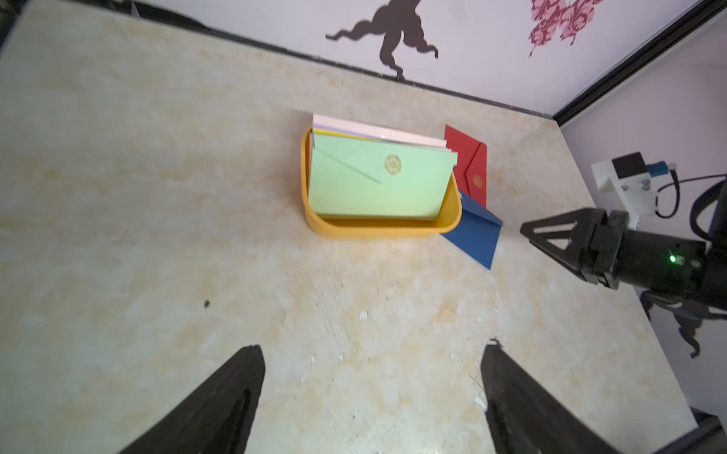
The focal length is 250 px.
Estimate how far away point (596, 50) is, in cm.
62.9
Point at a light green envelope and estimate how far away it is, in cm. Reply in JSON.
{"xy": [369, 177], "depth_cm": 35.8}
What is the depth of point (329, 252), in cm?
36.7
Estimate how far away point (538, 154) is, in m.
0.655
